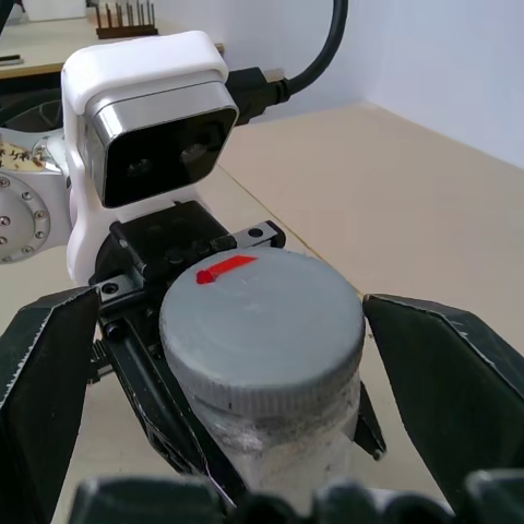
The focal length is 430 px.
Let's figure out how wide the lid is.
roughly 0.045 meters
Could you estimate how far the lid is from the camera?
roughly 0.097 meters
